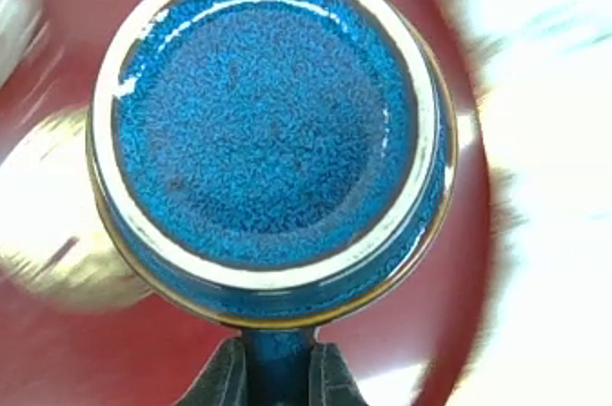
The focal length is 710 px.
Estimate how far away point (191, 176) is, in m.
0.101
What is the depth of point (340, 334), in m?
0.272
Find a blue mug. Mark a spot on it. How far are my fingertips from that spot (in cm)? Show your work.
Where the fingertips would meet: at (283, 359), depth ≈ 14.9 cm
Blue mug: at (273, 125), depth ≈ 10.2 cm
Ahead = object depth − fingertip depth = 10.2 − 14.9 = -4.7 cm
Right of the fingertips ≈ 0.1 cm
Down from the fingertips ≈ -3.9 cm
Straight-line distance = √(ahead² + right² + down²) = √((-4.7)² + 0.1² + (-3.9)²) = 6.1 cm
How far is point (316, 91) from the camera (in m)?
0.102
